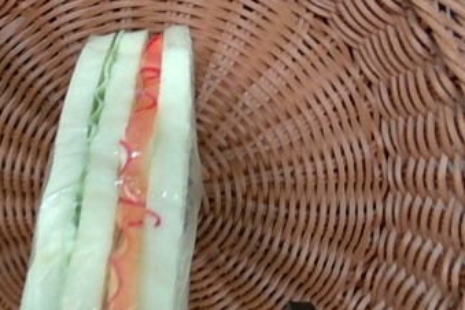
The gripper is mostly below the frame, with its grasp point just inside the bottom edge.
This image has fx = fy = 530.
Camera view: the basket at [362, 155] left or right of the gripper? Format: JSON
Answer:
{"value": "right"}
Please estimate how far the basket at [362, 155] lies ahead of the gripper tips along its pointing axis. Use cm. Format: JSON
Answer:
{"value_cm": 8.6}
